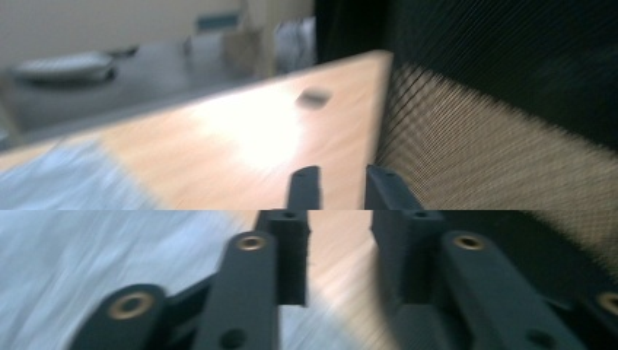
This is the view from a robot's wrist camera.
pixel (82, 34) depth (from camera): 1.194 m.
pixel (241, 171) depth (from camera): 0.330 m.
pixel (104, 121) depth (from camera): 1.354 m.
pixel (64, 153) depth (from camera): 0.331 m.
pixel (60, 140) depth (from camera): 0.346 m.
